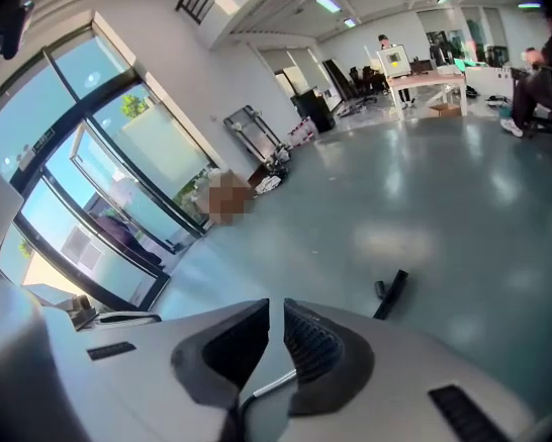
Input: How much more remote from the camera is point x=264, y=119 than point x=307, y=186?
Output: 1.00 m.
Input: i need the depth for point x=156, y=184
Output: 1.78 m.
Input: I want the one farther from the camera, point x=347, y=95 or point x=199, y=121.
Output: Point x=347, y=95.
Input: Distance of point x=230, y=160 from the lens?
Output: 2.20 m.
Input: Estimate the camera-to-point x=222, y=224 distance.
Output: 2.09 m.
